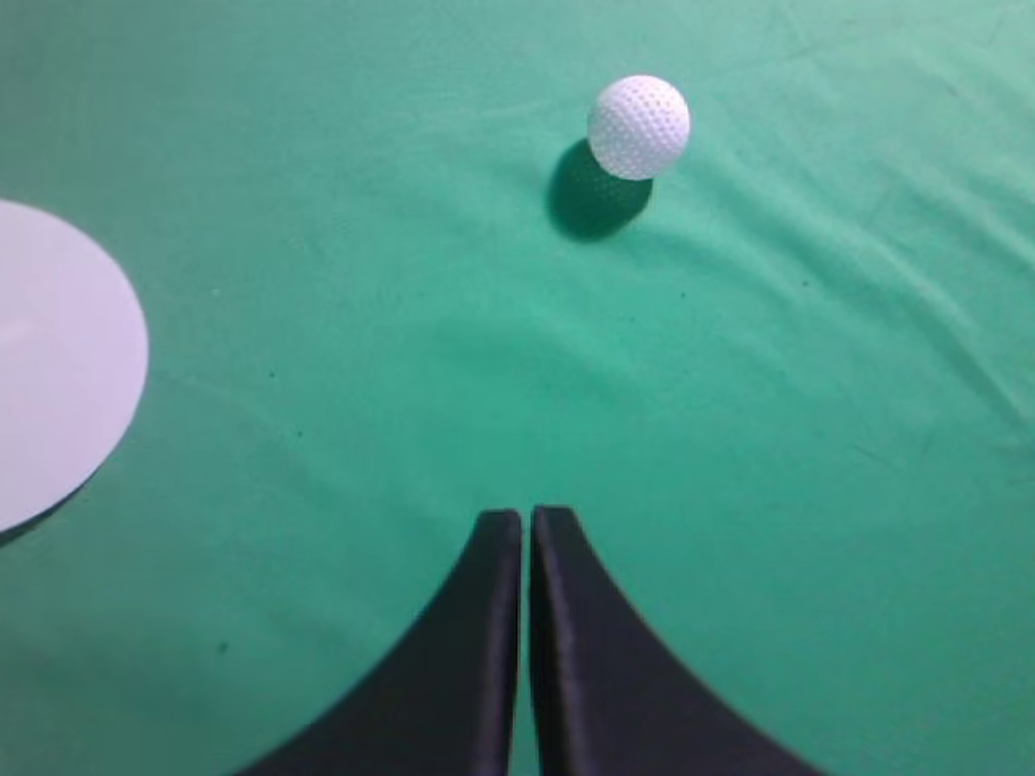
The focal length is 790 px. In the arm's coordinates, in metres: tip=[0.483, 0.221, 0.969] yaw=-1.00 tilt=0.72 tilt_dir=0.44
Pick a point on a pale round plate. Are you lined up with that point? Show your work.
Pale round plate: pixel (50, 380)
Where the gripper would land, going straight down: (467, 614)
Error right in the image ≈ -0.143 m
Error up in the image ≈ 0.073 m
Image right, in the arm's axes = (cos(yaw), sin(yaw)) = (cos(-1.00), sin(-1.00)) = (0.540, -0.841)
Image up, in the arm's axes = (-sin(yaw), cos(yaw)) = (0.841, 0.540)
Move = error right × image right + error up × image up = -0.143 × (0.540, -0.841) + 0.073 × (0.841, 0.540) = (-0.016, 0.160) m
New position = tip + move = (0.483, 0.221) + (-0.016, 0.160) = (0.467, 0.381) m
Length of the move = √((-0.016)² + 0.160²) = 0.161 m
Lined up (within 0.02 m)? 0.161 ≥ 0.02, so no
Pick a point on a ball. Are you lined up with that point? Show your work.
Ball: pixel (639, 125)
Where the gripper would land, going straight down: (467, 614)
Error right in the image ≈ 0.056 m
Error up in the image ≈ 0.173 m
Image right, in the arm's axes = (cos(yaw), sin(yaw)) = (cos(-1.00), sin(-1.00)) = (0.540, -0.841)
Image up, in the arm's axes = (-sin(yaw), cos(yaw)) = (0.841, 0.540)
Move = error right × image right + error up × image up = 0.056 × (0.540, -0.841) + 0.173 × (0.841, 0.540) = (0.176, 0.046) m
New position = tip + move = (0.483, 0.221) + (0.176, 0.046) = (0.659, 0.267) m
Length of the move = √(0.176² + 0.046²) = 0.182 m
Lined up (within 0.02 m)? 0.182 ≥ 0.02, so no
